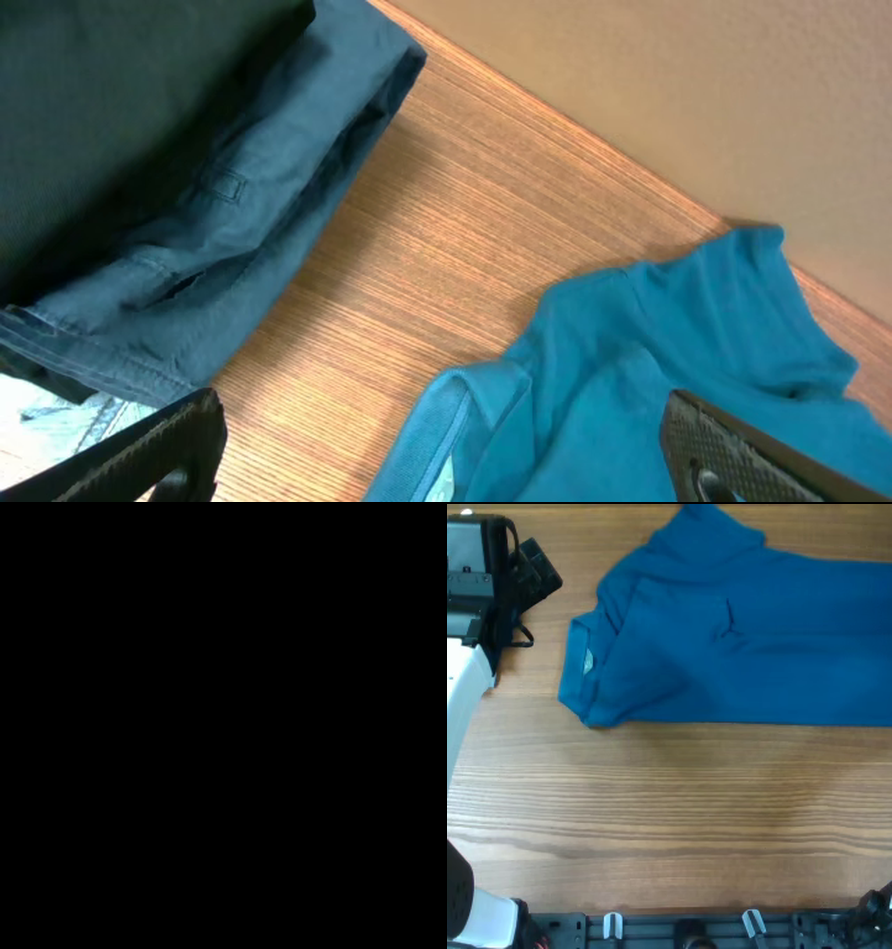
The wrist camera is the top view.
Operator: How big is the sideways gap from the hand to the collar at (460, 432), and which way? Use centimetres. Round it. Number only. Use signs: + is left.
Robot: -1
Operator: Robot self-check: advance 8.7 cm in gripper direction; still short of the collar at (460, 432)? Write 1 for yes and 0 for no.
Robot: 1
